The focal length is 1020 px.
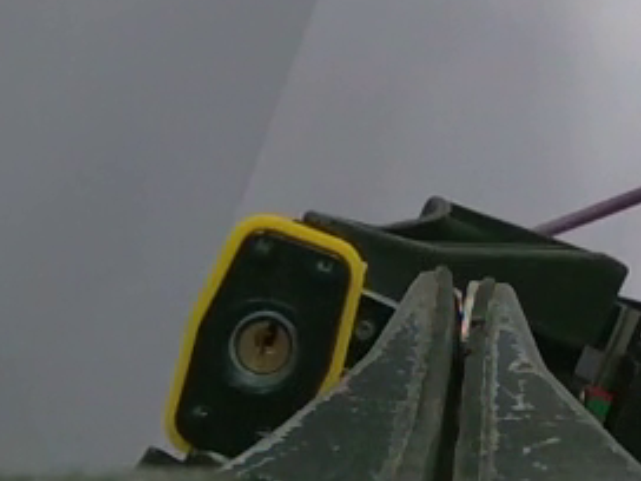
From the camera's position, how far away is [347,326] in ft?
0.685

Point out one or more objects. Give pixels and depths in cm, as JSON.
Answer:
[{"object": "round keyhole", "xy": [262, 347], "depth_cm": 20.8}]

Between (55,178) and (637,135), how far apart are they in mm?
460

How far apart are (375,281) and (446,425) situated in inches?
5.27

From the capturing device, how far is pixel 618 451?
83 mm

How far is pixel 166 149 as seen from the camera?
0.913 meters

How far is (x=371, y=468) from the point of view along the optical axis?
3.24 inches

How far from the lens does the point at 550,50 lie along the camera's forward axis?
0.837 metres

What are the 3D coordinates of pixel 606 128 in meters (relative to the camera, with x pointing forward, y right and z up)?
(0.803, 0.234, 0.091)

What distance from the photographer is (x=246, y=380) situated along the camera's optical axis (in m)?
0.208

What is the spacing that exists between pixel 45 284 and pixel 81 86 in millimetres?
162

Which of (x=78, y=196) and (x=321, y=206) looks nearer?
(x=78, y=196)

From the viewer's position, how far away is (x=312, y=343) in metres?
0.207

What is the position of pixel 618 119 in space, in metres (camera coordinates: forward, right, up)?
(0.798, 0.242, 0.098)

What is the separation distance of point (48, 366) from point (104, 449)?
0.381 ft

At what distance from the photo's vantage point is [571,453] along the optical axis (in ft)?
0.270
